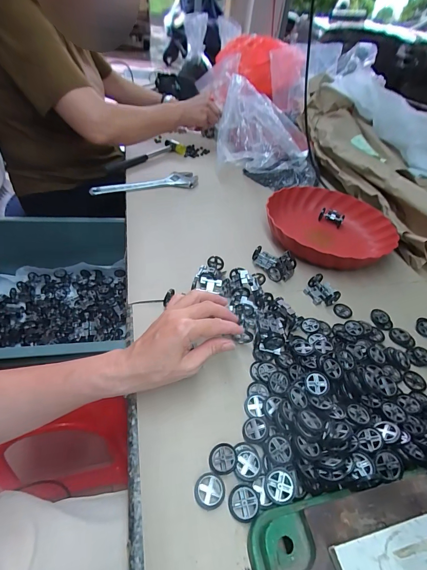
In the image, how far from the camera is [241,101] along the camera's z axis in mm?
691

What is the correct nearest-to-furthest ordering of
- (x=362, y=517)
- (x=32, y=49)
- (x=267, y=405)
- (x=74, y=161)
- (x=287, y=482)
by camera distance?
1. (x=362, y=517)
2. (x=287, y=482)
3. (x=267, y=405)
4. (x=32, y=49)
5. (x=74, y=161)

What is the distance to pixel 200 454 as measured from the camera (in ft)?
0.971

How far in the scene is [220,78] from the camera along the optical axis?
3.159ft

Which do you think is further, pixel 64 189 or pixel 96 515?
pixel 64 189

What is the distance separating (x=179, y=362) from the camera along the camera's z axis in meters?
0.299

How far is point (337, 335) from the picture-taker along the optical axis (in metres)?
0.413

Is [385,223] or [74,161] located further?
[74,161]

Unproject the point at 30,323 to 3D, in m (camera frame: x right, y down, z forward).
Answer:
(-0.381, 0.081, 0.618)

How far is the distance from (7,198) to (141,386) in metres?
0.979

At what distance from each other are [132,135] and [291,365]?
0.610 m

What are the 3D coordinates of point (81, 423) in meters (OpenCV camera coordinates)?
(-0.266, 0.279, 0.598)

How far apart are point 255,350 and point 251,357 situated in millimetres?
10

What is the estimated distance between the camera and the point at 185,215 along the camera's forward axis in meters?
0.746

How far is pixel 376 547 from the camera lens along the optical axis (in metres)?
0.218

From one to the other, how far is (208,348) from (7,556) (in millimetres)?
306

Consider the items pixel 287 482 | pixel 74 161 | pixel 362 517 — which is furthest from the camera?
pixel 74 161

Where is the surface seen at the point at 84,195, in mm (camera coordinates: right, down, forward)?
(-339, -235, 783)

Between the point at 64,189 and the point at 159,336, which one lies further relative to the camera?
the point at 64,189

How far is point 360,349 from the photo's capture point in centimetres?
39.6

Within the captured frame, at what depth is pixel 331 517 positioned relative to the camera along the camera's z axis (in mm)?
238

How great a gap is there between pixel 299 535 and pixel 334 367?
0.173 meters

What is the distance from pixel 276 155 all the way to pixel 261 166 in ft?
0.148
